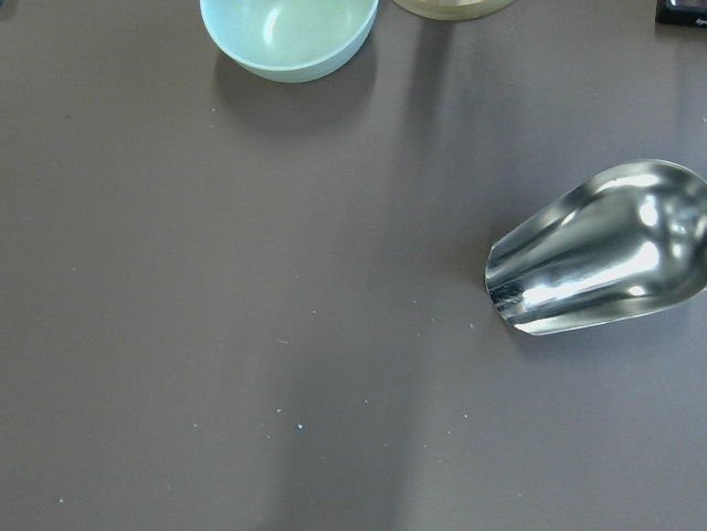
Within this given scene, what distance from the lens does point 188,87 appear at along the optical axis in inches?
16.81

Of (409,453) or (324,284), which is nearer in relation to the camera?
(409,453)

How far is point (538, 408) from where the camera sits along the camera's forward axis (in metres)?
0.348

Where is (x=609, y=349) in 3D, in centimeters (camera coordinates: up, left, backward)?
(-5.8, -17.3, -34.8)

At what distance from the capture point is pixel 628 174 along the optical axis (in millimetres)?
328

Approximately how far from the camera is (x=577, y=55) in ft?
1.261

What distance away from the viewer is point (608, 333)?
13.77 inches

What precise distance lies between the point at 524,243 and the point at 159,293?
27.6 centimetres

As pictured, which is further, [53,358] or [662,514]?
[53,358]

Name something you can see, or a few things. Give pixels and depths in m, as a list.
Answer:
- bowl (288, 34): 0.417 m
- scoop (601, 249): 0.328 m

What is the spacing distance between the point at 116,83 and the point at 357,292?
10.91 inches

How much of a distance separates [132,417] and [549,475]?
0.303 m

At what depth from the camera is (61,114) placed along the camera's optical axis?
1.444 ft

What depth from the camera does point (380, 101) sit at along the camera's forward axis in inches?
15.77

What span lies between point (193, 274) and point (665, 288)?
0.331 metres

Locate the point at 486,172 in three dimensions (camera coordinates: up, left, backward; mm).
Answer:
(68, -98, -380)

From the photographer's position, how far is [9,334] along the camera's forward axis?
1.353 ft
